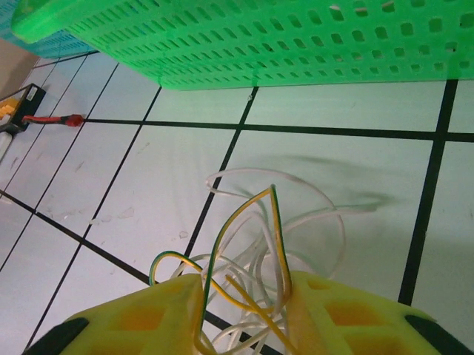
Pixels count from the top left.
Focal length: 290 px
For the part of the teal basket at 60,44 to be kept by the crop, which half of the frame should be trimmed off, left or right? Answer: right
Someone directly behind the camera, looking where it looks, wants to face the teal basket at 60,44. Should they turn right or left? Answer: left
